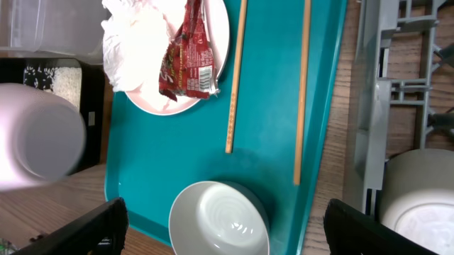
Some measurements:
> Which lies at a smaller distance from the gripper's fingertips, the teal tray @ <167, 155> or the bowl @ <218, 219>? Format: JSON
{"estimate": "bowl"}
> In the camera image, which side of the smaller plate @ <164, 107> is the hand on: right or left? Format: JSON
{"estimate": "right"}
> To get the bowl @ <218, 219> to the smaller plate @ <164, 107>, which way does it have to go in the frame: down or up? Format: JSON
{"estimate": "up"}
